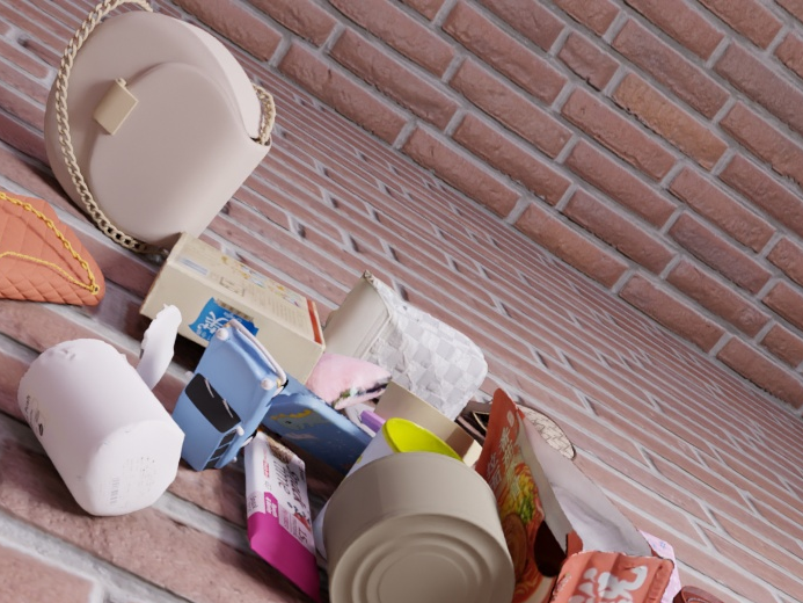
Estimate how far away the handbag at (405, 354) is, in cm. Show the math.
Endpoints: (338, 307), (474, 395)
Actual size ≈ 17.4 cm
Apparent size = sqrt((474 - 338)^2 + (395 - 307)^2) = 162 px
Focal length ≈ 1060 px
Depth = focal length * actual size / apparent size = 1060 * 17.4 / 162 = 113.9 cm
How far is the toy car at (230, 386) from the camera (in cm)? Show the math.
Endpoints: (260, 342), (184, 461)
Actual size ≈ 9.9 cm
Apparent size = sqrt((260 - 184)^2 + (461 - 342)^2) = 141 px
Depth = focal length * actual size / apparent size = 1060 * 9.9 / 141 = 74.4 cm
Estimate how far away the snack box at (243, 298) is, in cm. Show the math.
Endpoints: (159, 270), (321, 356)
Actual size ≈ 16.9 cm
Apparent size = sqrt((321 - 159)^2 + (356 - 270)^2) = 183 px
Depth = focal length * actual size / apparent size = 1060 * 16.9 / 183 = 97.9 cm
